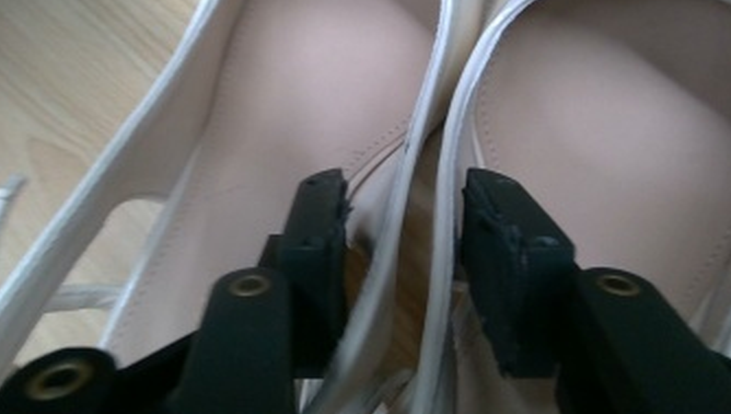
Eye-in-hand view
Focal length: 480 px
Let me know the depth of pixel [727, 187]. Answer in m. 0.105m
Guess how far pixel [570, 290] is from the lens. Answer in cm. 7.2cm
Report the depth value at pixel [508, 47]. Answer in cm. 12.6cm
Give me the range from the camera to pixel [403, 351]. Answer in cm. 13.2cm
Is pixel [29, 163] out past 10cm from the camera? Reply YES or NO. YES
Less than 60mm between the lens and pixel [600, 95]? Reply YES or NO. NO
